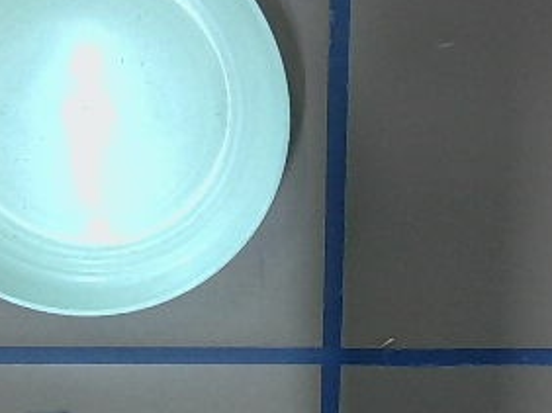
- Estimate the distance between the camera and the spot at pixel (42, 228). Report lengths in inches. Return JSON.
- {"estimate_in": 18.1}
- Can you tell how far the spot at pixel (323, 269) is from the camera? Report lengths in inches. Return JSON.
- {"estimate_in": 18.5}
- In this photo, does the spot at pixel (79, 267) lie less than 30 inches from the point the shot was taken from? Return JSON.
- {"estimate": true}
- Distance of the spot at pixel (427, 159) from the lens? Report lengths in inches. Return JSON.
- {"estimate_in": 17.8}
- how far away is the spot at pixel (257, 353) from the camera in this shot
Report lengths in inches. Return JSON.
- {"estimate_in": 19.1}
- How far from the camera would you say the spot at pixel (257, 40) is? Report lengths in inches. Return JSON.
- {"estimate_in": 16.5}
